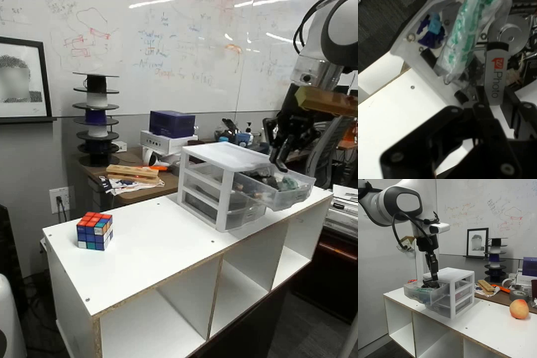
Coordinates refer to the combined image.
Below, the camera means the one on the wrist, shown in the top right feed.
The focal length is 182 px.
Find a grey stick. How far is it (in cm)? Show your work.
Position in the image: (493, 87)
Opposite edges: (494, 105), (498, 42)
Size in the image = sqrt((498 - 494)^2 + (105 - 42)^2) = 63 px
Actual size: about 5.5 cm
Depth = focal length * actual size / size in the image = 182 * 5.5 / 63 = 15.9 cm
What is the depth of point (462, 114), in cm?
12.0
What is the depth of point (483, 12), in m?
0.157
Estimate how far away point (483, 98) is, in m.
0.141
